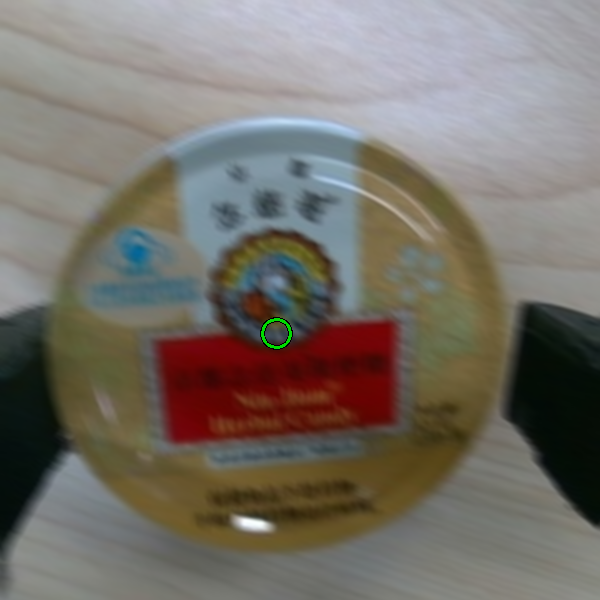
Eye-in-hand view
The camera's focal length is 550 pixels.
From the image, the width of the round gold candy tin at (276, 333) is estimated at 66 millimetres.
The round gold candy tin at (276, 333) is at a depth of 80 millimetres.
